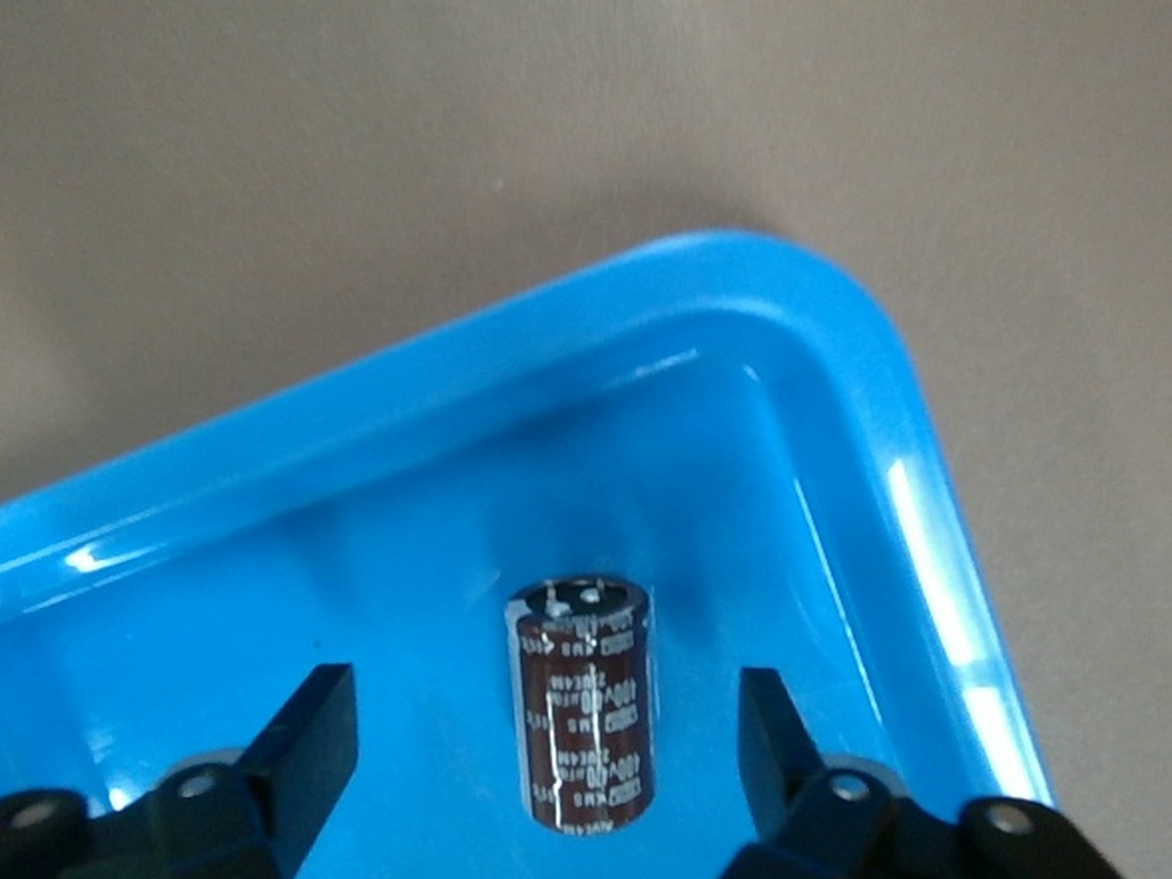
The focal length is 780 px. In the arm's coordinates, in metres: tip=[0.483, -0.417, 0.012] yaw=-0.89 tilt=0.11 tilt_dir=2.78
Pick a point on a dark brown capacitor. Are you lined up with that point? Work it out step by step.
Dark brown capacitor: pixel (585, 700)
Going straight down, the gripper lands at: (545, 721)
Offset right in the picture ≈ 0.010 m
Offset up in the picture ≈ 0.010 m
Picture right, in the arm's axes = (cos(yaw), sin(yaw)) = (cos(-0.89), sin(-0.89)) = (0.629, -0.777)
Picture up, in the arm's axes = (-sin(yaw), cos(yaw)) = (0.777, 0.629)
Move = offset right × picture right + offset up × picture up = 0.010 × (0.629, -0.777) + 0.010 × (0.777, 0.629) = (0.014, -0.001) m
Target = tip + move = (0.483, -0.417) + (0.014, -0.001) = (0.497, -0.418) m
Distance to move = √(0.014² + (-0.001)²) = 0.014 m
Lined up (within 0.02 m)? 0.014 < 0.02, so yes
